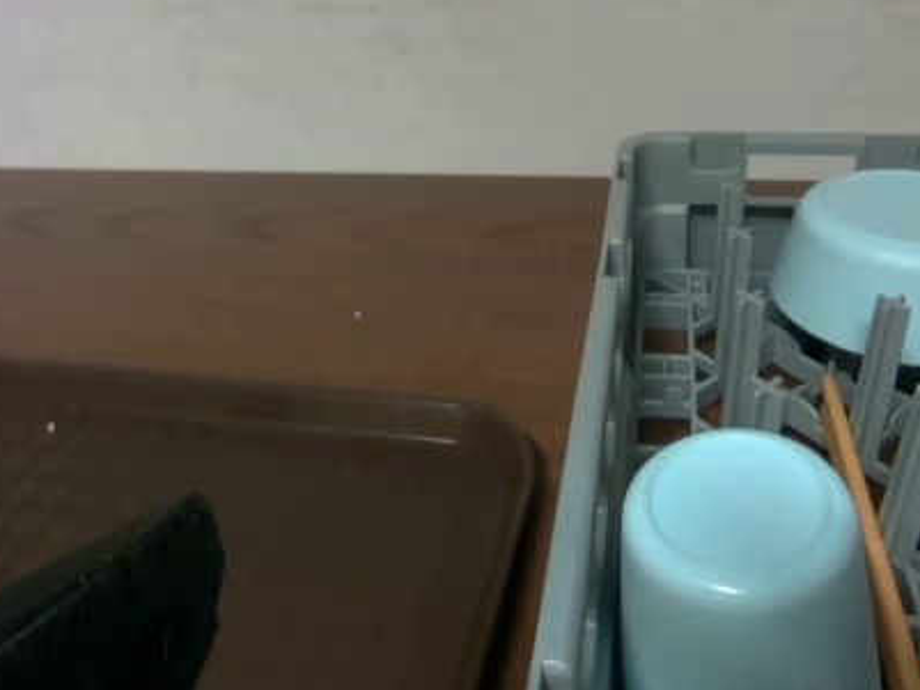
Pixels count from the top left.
the light-blue cup at pixel [746, 597] lateral side vs the fingertips ... right
range to the chopstick from gripper tips (meters) ... 0.188
the dark brown serving tray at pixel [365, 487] side-to-side offset from the gripper axis (meters) ... 0.088 to the left
